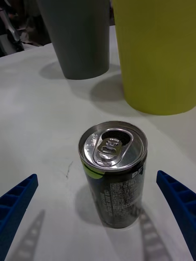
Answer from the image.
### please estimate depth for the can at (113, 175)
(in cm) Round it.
11 centimeters

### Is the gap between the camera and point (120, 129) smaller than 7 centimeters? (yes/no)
No

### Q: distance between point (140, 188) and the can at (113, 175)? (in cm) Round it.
4 centimeters

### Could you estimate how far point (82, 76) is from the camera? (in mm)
477 millimeters

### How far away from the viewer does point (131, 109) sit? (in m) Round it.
0.33 meters

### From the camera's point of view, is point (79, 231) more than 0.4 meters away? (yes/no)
No

